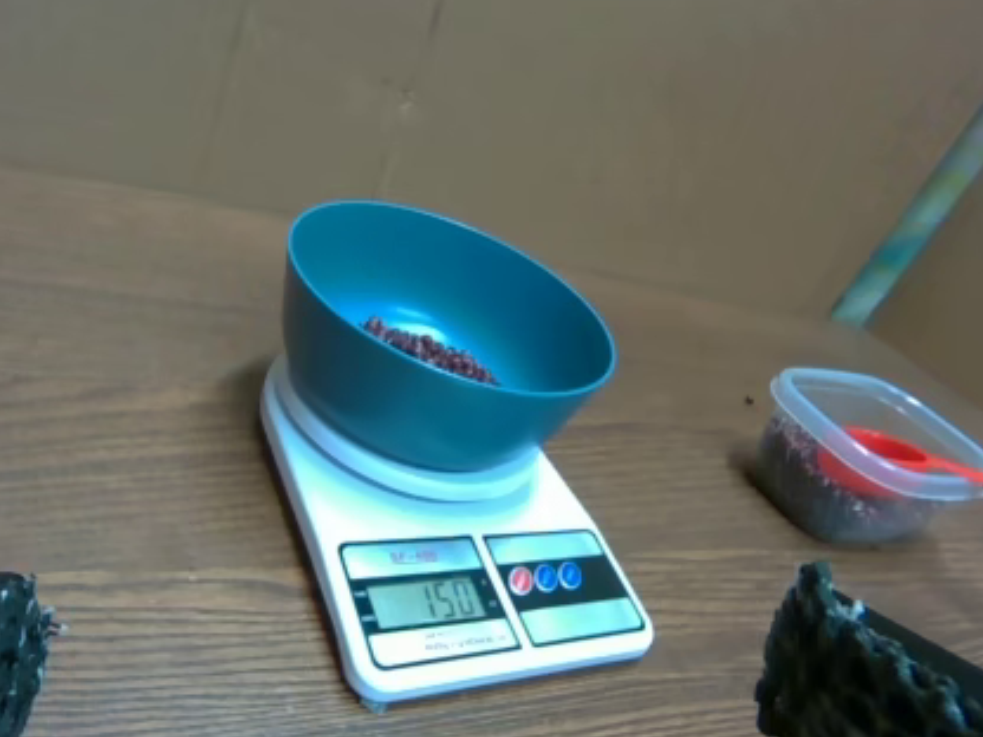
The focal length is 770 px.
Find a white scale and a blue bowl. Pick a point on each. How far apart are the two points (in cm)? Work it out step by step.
White scale: at (476, 589), depth ≈ 32.7 cm
Blue bowl: at (393, 263), depth ≈ 44.0 cm
Gap across the image ≈ 15.6 cm
Depth gap = 44.0 − 32.7 = 11.3 cm
Distance = √(gap across the image² + depth gap²) = √(15.6² + 11.3²) = 19.3 cm
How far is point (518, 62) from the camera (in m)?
0.643
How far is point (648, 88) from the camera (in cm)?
70.3
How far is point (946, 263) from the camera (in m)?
1.005
